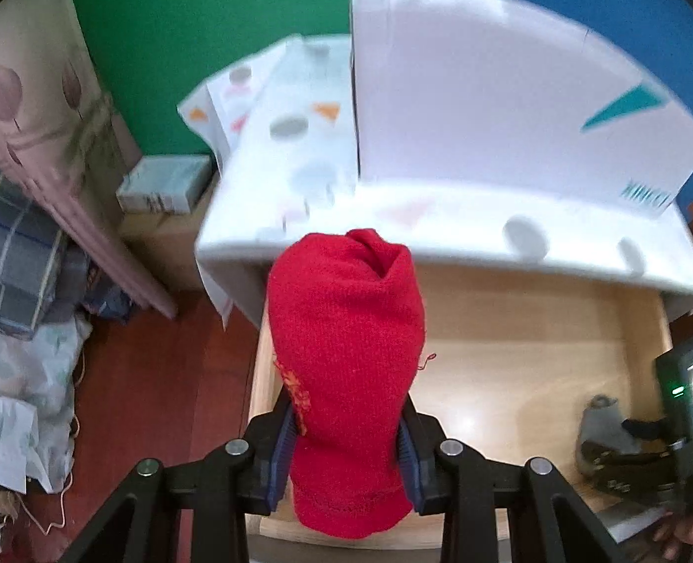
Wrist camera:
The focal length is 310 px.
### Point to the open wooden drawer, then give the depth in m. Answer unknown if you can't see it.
<522, 361>, 0.264 meters

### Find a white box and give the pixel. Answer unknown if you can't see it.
<496, 114>

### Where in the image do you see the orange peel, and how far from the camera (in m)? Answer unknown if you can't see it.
unknown

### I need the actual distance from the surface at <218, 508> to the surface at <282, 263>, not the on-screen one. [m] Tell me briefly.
Looks like 0.070 meters.

